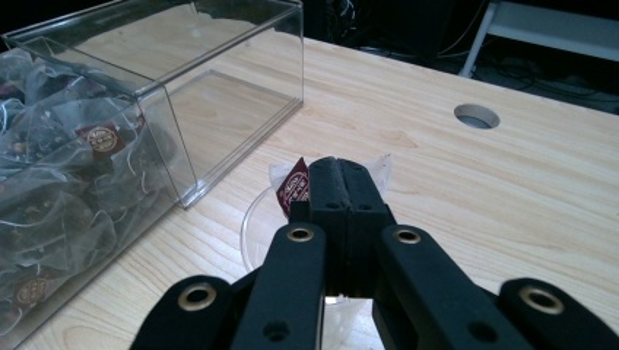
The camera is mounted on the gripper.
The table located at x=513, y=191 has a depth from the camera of 281 mm.
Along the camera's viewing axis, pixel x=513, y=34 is 1462 mm out.
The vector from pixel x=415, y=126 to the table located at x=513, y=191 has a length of 115 mm.
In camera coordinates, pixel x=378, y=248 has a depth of 76 mm.
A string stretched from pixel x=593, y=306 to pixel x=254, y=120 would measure 293 mm.
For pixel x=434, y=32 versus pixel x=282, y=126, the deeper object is pixel x=434, y=32.
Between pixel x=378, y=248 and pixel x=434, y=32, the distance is 1682 mm.
